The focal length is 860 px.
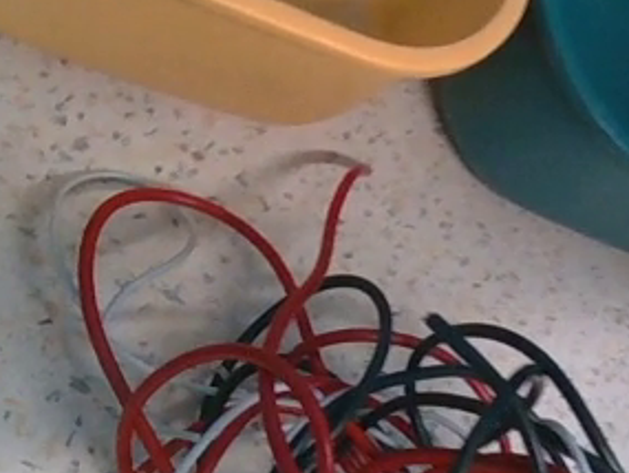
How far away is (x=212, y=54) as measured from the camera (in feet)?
0.644

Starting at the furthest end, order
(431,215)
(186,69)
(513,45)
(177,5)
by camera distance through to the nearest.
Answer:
1. (431,215)
2. (513,45)
3. (186,69)
4. (177,5)

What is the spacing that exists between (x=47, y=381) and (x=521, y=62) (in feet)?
0.464

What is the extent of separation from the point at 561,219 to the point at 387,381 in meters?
0.111

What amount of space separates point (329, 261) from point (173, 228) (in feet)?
0.146

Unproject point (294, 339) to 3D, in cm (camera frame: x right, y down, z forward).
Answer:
(-0.5, 2.7, 22.8)

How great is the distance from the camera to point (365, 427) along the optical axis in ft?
0.658

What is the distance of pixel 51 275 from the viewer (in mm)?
207

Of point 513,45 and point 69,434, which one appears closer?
point 69,434

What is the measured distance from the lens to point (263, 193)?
0.240 m

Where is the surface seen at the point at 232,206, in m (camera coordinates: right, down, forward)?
(-0.021, -0.007, 0.234)

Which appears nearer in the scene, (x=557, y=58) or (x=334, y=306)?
(x=557, y=58)

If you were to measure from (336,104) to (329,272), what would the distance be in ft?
0.153

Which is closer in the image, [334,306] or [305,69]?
[305,69]

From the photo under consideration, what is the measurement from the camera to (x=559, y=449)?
0.530 ft

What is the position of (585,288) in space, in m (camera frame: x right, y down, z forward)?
(0.094, 0.018, 0.290)

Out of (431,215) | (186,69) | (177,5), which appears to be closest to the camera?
(177,5)

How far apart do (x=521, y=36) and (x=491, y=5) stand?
19mm

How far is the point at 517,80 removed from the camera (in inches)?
9.19

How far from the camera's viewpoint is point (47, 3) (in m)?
0.189

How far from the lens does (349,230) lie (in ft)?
0.817

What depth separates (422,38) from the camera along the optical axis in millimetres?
231

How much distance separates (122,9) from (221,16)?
0.069 feet
